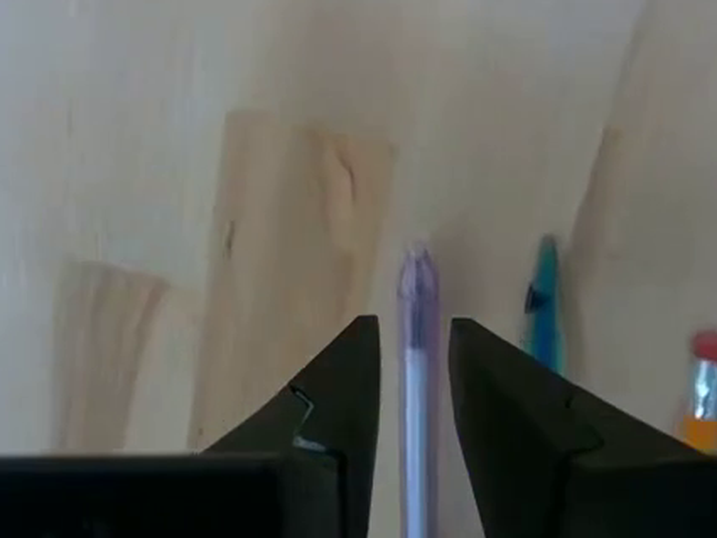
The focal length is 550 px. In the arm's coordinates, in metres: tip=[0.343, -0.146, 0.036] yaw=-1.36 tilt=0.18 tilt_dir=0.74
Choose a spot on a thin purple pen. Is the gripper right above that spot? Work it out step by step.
Thin purple pen: pixel (417, 316)
Spot straight below the gripper: (415, 293)
Error right in the image ≈ 0.001 m
Error up in the image ≈ -0.006 m
Image right, in the arm's axes = (cos(yaw), sin(yaw)) = (cos(-1.36), sin(-1.36)) = (0.209, -0.978)
Image up, in the arm's axes = (-sin(yaw), cos(yaw)) = (0.978, 0.209)
Move = error right × image right + error up × image up = 0.001 × (0.209, -0.978) + (-0.006) × (0.978, 0.209) = (-0.006, -0.002) m
New position = tip + move = (0.343, -0.146) + (-0.006, -0.002) = (0.337, -0.148) m
Distance to move = √((-0.006)² + (-0.002)²) = 0.006 m
Lined up (within 0.02 m)? 0.006 < 0.02, so yes
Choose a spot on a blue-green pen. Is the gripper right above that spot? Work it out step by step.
Blue-green pen: pixel (545, 301)
Spot straight below the gripper: (415, 293)
Error right in the image ≈ 0.033 m
Error up in the image ≈ -0.001 m
Image right, in the arm's axes = (cos(yaw), sin(yaw)) = (cos(-1.36), sin(-1.36)) = (0.209, -0.978)
Image up, in the arm's axes = (-sin(yaw), cos(yaw)) = (0.978, 0.209)
Move = error right × image right + error up × image up = 0.033 × (0.209, -0.978) + (-0.001) × (0.978, 0.209) = (0.006, -0.032) m
New position = tip + move = (0.343, -0.146) + (0.006, -0.032) = (0.349, -0.178) m
Distance to move = √(0.006² + (-0.032)²) = 0.033 m
Lined up (within 0.02 m)? 0.033 ≥ 0.02, so no
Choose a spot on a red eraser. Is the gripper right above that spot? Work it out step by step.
Red eraser: pixel (711, 346)
Spot straight below the gripper: (415, 293)
Error right in the image ≈ 0.074 m
Error up in the image ≈ -0.012 m
Image right, in the arm's axes = (cos(yaw), sin(yaw)) = (cos(-1.36), sin(-1.36)) = (0.209, -0.978)
Image up, in the arm's axes = (-sin(yaw), cos(yaw)) = (0.978, 0.209)
Move = error right × image right + error up × image up = 0.074 × (0.209, -0.978) + (-0.012) × (0.978, 0.209) = (0.004, -0.075) m
New position = tip + move = (0.343, -0.146) + (0.004, -0.075) = (0.347, -0.221) m
Distance to move = √(0.004² + (-0.075)²) = 0.075 m
Lined up (within 0.02 m)? 0.075 ≥ 0.02, so no
